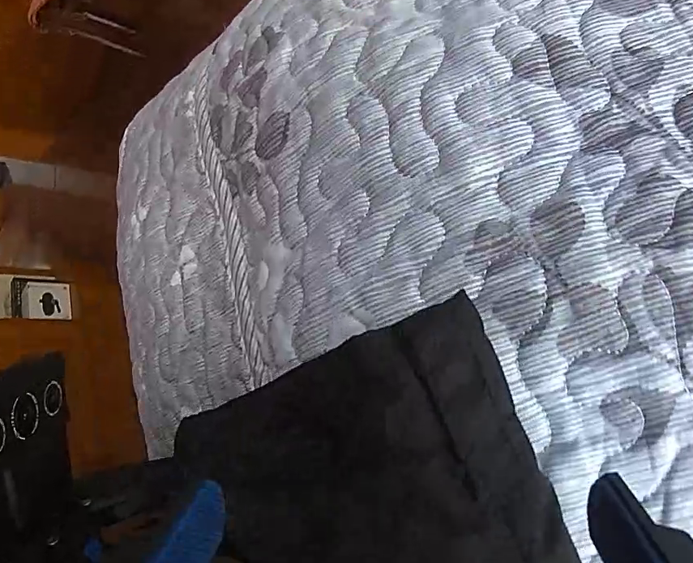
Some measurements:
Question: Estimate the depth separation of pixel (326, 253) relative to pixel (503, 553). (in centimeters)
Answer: ~8 centimeters

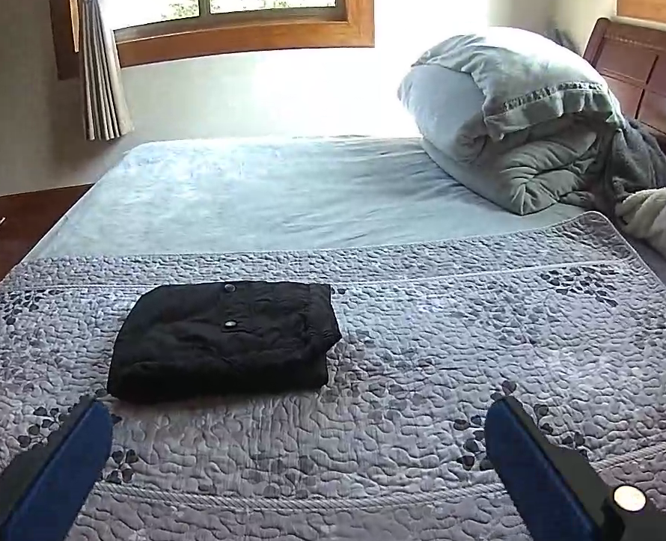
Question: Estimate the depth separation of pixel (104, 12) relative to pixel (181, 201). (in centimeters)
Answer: ~41 centimeters

